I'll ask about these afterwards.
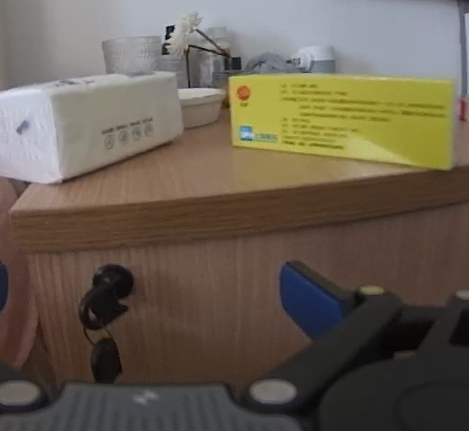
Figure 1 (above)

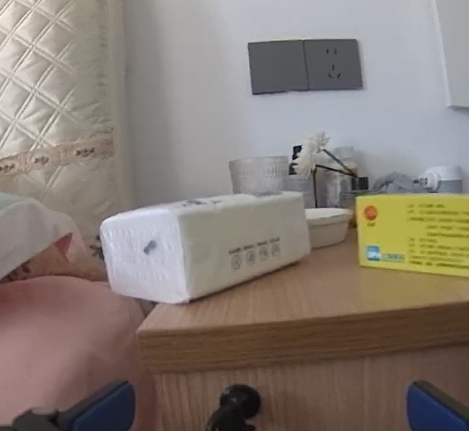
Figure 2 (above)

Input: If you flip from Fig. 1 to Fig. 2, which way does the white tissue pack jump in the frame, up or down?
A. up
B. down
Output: B
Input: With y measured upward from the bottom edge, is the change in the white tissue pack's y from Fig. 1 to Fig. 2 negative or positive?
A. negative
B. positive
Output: A
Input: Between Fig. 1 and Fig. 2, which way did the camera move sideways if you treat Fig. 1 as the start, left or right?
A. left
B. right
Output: A
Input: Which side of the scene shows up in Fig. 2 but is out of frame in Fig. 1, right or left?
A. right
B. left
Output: B
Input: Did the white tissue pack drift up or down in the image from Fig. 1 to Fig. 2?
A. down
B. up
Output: A
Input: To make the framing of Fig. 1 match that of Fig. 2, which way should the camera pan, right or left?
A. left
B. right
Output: A
